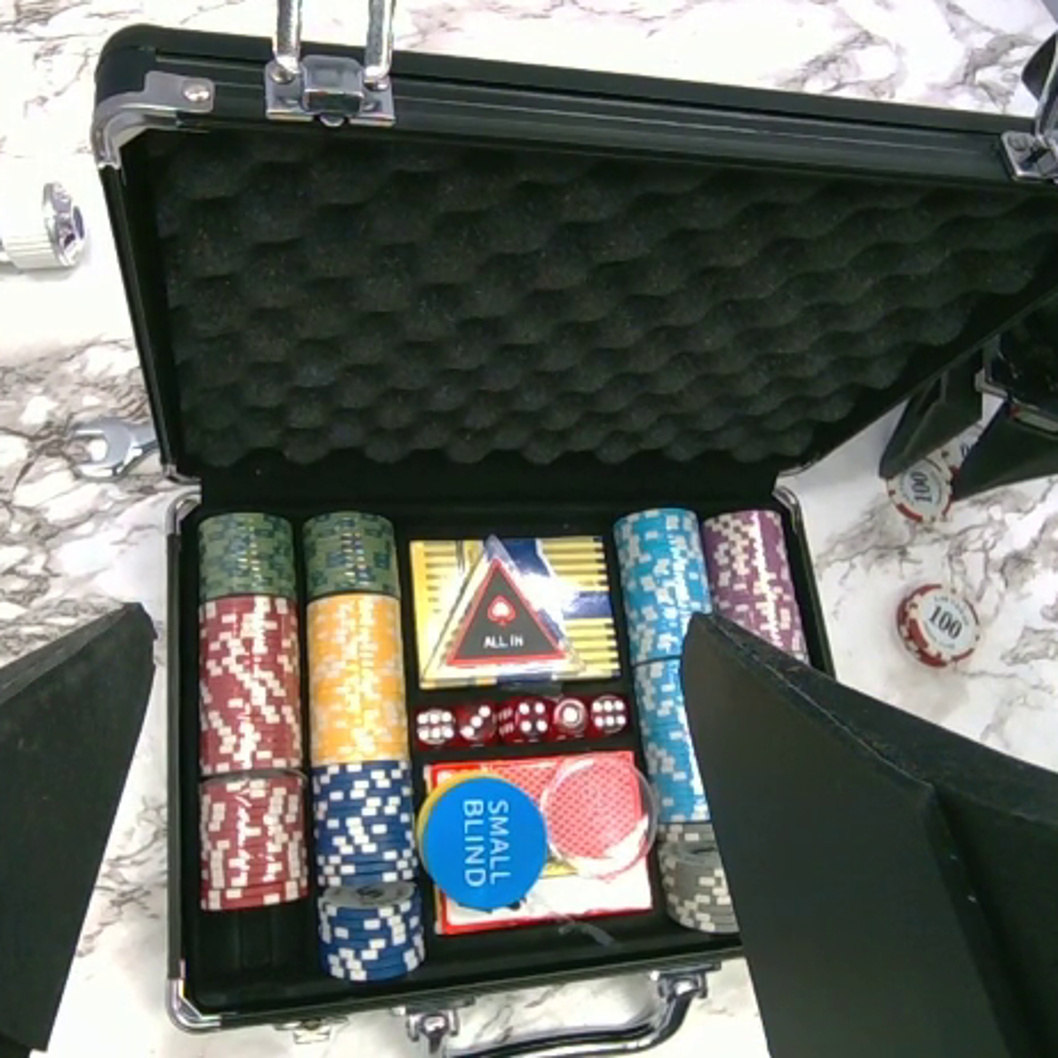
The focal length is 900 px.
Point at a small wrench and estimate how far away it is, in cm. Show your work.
Location: (129, 438)
Opposite edges: (114, 417), (114, 477)
Size in pixels = 477 - 417 = 60 px
Physical size ≈ 2.9 cm
Distance from the camera = focal length · physical size / size in pixels = 900 · 2.9 / 60 = 43.5 cm
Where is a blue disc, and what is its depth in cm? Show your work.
Location: (484, 839)
Opposite edges: (484, 777), (484, 910)
Size in pixels = 910 - 777 = 133 px
Physical size ≈ 5.0 cm
Distance from the camera = focal length · physical size / size in pixels = 900 · 5.0 / 133 = 33.8 cm
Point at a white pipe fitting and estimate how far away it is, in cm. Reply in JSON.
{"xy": [26, 232], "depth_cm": 40.5}
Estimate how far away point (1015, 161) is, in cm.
23.8
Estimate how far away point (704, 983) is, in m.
0.364
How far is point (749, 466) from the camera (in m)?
0.430
